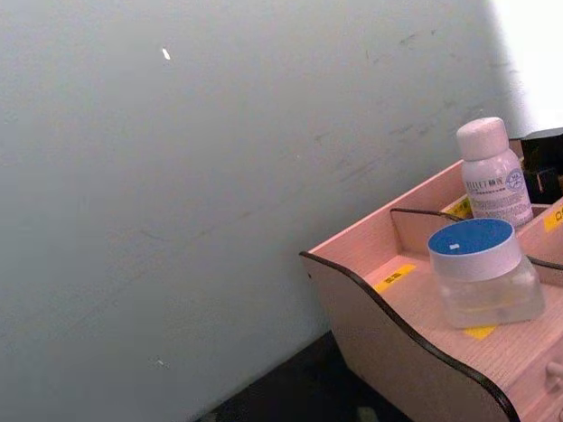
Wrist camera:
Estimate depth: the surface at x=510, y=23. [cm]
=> About 45.3 cm.
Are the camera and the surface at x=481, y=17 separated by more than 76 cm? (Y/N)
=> N
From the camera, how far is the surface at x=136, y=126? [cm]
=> Approximately 33.6 cm.
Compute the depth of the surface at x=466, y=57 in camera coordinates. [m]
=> Looks like 0.441 m.
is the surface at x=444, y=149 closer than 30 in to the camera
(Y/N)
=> Y
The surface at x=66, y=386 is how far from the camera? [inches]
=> It's 14.5 in away.
